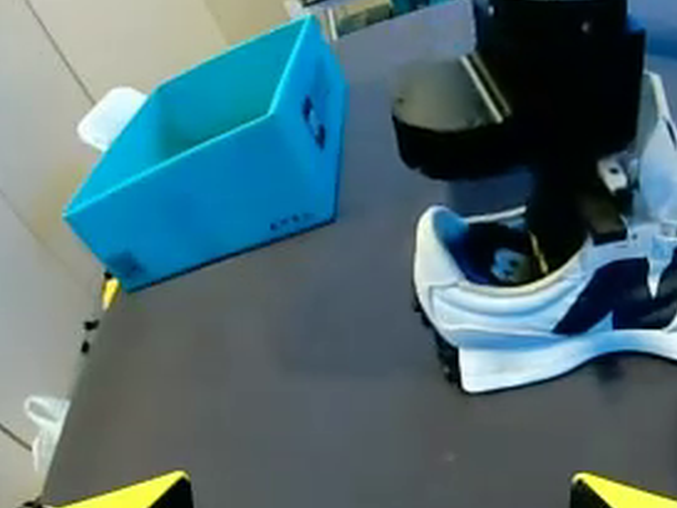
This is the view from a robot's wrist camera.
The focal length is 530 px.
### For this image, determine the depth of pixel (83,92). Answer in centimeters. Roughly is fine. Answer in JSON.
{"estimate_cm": 239}

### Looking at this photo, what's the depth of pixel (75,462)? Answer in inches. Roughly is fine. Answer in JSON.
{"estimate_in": 18}

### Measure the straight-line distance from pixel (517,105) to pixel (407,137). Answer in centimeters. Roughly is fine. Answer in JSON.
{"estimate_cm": 5}

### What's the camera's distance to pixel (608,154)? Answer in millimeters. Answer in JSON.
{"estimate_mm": 219}

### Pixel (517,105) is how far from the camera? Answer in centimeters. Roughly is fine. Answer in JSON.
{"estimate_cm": 21}

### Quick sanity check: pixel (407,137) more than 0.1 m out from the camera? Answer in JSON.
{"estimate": true}

